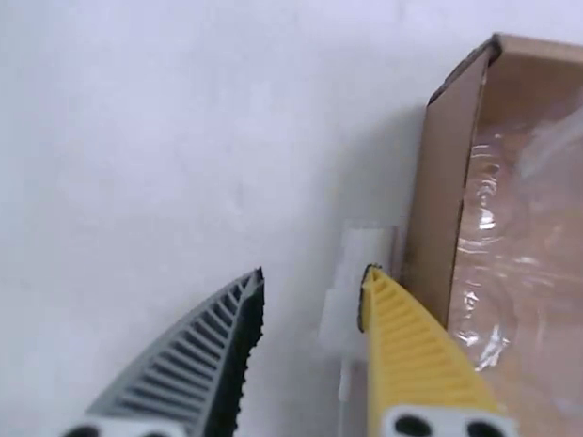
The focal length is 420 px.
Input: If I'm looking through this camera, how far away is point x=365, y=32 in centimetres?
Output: 16.8 cm
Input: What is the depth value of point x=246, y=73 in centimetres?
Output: 16.5 cm
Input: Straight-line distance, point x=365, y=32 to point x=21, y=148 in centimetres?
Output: 13.9 cm
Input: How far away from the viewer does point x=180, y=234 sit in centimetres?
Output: 15.8 cm
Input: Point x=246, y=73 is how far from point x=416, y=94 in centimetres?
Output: 6.7 cm
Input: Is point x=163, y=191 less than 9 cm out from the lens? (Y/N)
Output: N
